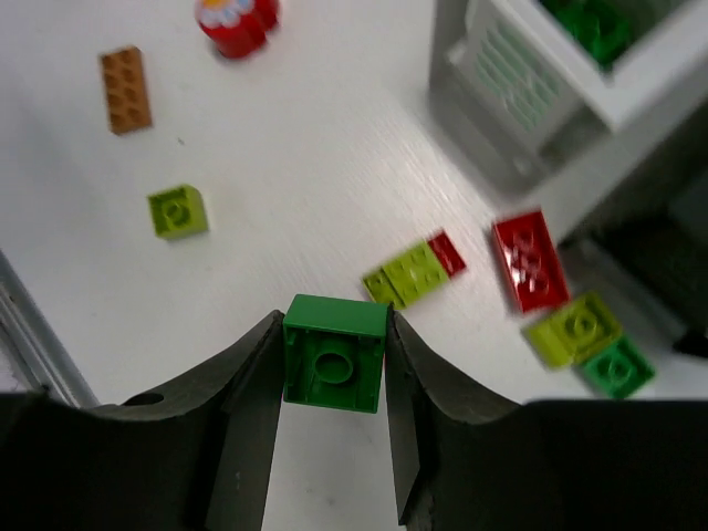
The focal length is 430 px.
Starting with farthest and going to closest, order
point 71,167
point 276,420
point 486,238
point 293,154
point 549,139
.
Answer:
point 71,167
point 293,154
point 486,238
point 549,139
point 276,420

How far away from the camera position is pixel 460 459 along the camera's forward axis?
2.06 inches

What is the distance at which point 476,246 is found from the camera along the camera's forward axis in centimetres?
30.3

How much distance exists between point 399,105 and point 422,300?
0.142m

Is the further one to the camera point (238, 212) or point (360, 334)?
point (238, 212)

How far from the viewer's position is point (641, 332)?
286 mm

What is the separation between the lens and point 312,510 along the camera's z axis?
310 millimetres

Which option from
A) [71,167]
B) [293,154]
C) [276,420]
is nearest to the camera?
[276,420]

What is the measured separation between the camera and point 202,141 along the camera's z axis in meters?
0.333

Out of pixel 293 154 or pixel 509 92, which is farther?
pixel 293 154

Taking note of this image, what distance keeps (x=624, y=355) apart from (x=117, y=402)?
1.194ft

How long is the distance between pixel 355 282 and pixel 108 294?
197 millimetres

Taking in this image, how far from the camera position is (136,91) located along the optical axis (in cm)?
33.3

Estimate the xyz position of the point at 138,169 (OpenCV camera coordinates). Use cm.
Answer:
(-17.0, -8.1, 34.0)

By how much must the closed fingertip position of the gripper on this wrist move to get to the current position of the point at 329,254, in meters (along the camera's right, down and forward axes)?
(-0.012, -0.029, 0.167)

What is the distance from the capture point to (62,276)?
0.346 meters

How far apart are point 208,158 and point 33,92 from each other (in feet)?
0.552

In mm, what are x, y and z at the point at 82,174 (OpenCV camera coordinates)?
(-220, -79, 347)

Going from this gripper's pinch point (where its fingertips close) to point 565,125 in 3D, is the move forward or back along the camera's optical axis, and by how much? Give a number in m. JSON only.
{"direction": "forward", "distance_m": 0.067}

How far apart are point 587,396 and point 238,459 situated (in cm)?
27.7

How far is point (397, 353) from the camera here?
0.106 meters

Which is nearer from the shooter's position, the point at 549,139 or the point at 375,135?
the point at 549,139

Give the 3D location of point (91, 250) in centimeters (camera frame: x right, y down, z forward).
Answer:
(-21.0, -1.7, 34.3)

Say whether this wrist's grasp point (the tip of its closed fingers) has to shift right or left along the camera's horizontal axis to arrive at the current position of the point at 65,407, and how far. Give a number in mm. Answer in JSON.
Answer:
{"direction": "left", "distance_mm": 20}

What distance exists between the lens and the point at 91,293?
341 mm

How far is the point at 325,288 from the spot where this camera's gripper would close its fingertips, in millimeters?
167

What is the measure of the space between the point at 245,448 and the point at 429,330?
0.751ft
